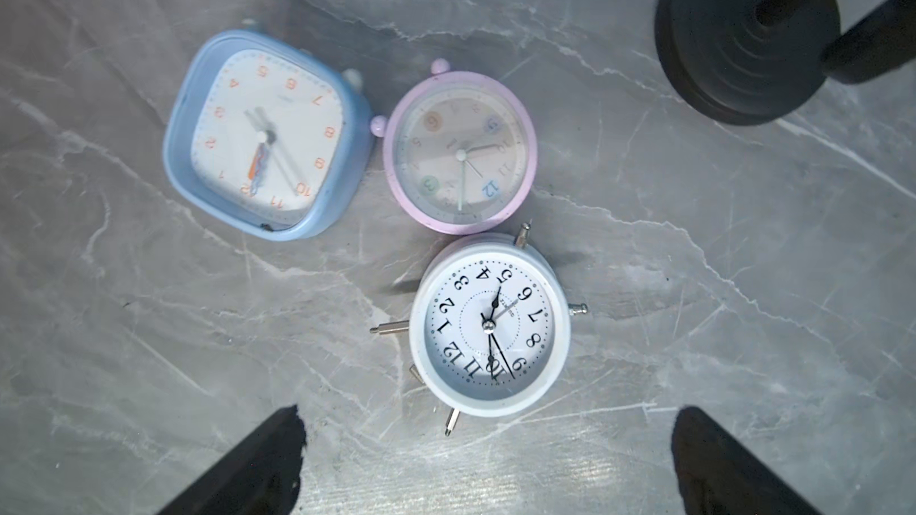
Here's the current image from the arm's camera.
Q: Based on the image, should the gripper go left or right to retreat from the pink clock near 459,138?
A: right
Q: Which side should the gripper move toward to decrease its distance from the blue square clock near 267,141?
A: left
Q: Keeping the white alarm clock near 489,320 where it is, which way must the blue square clock near 267,141 be moved to reach it, right or left?
A: right
Q: vertically in the picture, does the blue square clock near 267,141 go down or up to reach the white alarm clock near 489,320?
A: down
Q: For moving the pink clock near 459,138 to the white alarm clock near 489,320, state the direction in the image: up or down.
A: down
